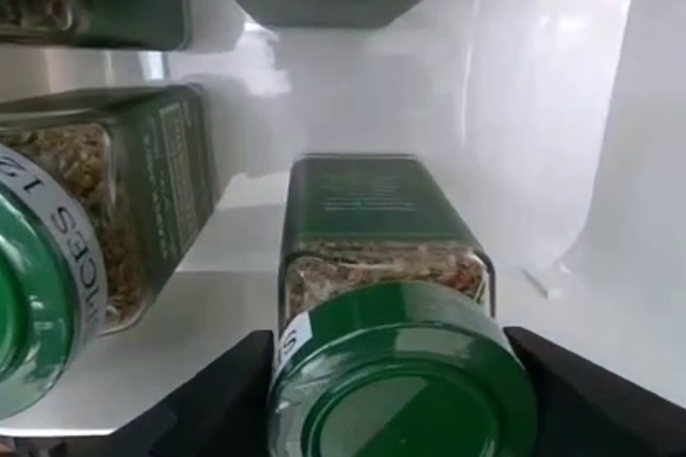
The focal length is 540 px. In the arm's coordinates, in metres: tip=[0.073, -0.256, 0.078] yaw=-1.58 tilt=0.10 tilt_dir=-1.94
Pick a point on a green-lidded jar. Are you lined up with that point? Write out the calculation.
Green-lidded jar: at (4, 223)
Spot straight below the gripper: (382, 356)
Offset right in the image ≈ -0.056 m
Offset up in the image ≈ 0.036 m
Image right, in the arm's axes = (cos(yaw), sin(yaw)) = (cos(-1.58), sin(-1.58)) = (-0.009, -1.000)
Image up, in the arm's axes = (-sin(yaw), cos(yaw)) = (1.000, -0.009)
Move = offset right * image right + offset up * image up = -0.056 * (-0.009, -1.000) + 0.036 * (1.000, -0.009) = (0.037, 0.056) m
Goal = tip + move = (0.073, -0.256) + (0.037, 0.056) = (0.110, -0.200) m
Distance to move = sqrt(0.037^2 + 0.056^2) = 0.067 m
Lined up (within 0.02 m)? 0.067 >= 0.02, so no
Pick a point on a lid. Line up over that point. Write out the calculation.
Lid: at (403, 419)
Spot straight below the gripper: (382, 356)
Offset right in the image ≈ -0.002 m
Offset up in the image ≈ 0.008 m, ignoring height (the point only appears below the landing spot because of the viewpoint)
Image right, in the arm's axes = (cos(yaw), sin(yaw)) = (cos(-1.58), sin(-1.58)) = (-0.009, -1.000)
Image up, in the arm's axes = (-sin(yaw), cos(yaw)) = (1.000, -0.009)
Move = offset right * image right + offset up * image up = -0.002 * (-0.009, -1.000) + 0.008 * (1.000, -0.009) = (0.008, 0.002) m
Goal = tip + move = (0.073, -0.256) + (0.008, 0.002) = (0.081, -0.254) m
Distance to move = sqrt(0.008^2 + 0.002^2) = 0.008 m
Lined up to begin with (within 0.02 m)? 0.008 < 0.02, so yes
